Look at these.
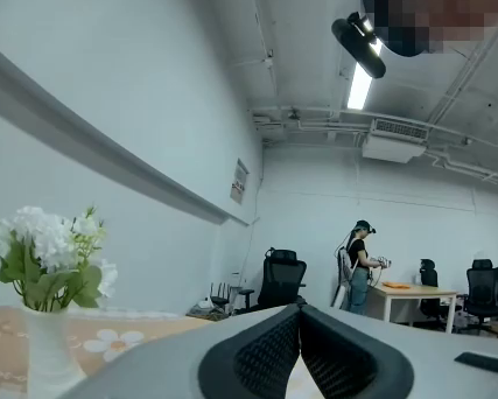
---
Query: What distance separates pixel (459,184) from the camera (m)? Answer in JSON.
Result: {"value_m": 1.67}
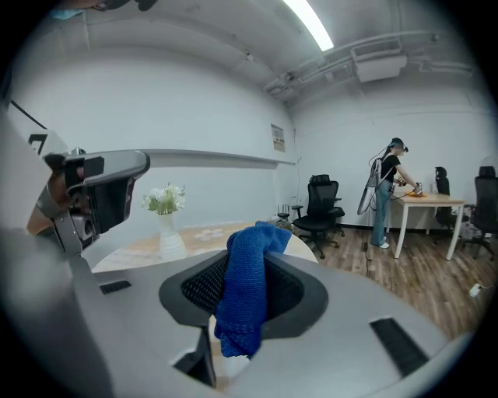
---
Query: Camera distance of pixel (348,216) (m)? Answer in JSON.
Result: {"value_m": 1.80}
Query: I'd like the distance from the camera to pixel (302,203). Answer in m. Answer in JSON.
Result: {"value_m": 2.47}
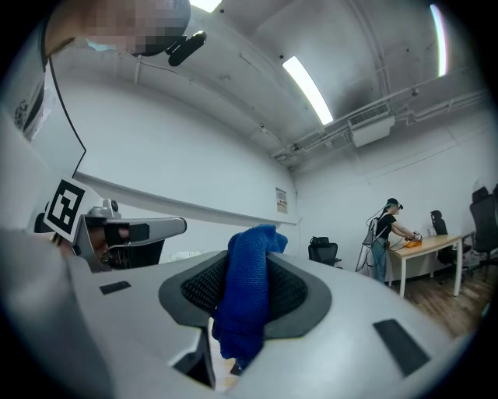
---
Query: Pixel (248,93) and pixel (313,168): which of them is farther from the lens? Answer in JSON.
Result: {"value": "pixel (313,168)"}
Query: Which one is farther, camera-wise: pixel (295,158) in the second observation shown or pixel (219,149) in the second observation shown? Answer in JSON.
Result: {"value": "pixel (295,158) in the second observation shown"}
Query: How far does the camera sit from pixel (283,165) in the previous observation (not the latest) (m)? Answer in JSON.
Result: {"value_m": 2.22}
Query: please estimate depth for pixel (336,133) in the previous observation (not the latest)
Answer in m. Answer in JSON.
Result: {"value_m": 1.73}
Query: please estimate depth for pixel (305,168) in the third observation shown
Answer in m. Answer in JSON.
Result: {"value_m": 2.69}
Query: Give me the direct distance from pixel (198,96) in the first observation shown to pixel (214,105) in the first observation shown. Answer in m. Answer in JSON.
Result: {"value_m": 0.23}
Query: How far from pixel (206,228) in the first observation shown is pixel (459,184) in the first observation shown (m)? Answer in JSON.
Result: {"value_m": 4.06}
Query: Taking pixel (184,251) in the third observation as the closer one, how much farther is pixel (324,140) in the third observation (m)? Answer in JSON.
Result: {"value_m": 0.82}
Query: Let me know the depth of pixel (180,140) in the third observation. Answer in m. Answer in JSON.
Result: {"value_m": 1.32}
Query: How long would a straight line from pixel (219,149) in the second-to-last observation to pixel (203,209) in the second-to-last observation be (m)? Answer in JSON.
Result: {"value_m": 0.75}
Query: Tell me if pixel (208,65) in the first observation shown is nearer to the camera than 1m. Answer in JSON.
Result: {"value": false}
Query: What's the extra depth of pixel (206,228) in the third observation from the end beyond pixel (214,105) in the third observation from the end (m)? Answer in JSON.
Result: {"value_m": 0.27}
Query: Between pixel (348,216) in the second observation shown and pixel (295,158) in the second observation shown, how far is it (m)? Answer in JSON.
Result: {"value_m": 1.58}
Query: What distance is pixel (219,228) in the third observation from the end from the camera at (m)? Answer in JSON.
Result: {"value_m": 2.14}
